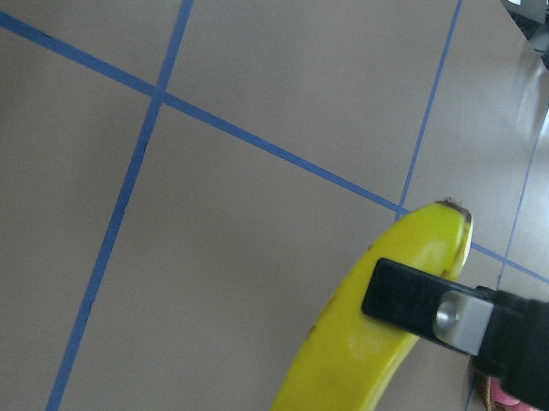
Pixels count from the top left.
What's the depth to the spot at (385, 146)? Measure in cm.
58.8 cm

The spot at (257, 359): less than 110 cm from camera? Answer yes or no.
yes

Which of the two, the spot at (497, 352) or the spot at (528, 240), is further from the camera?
the spot at (528, 240)

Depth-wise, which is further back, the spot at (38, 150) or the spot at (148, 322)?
the spot at (148, 322)

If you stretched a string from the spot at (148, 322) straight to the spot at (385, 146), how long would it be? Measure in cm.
37.4 cm

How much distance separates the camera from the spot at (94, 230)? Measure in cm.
35.8 cm

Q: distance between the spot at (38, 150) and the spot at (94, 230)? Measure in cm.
7.7 cm

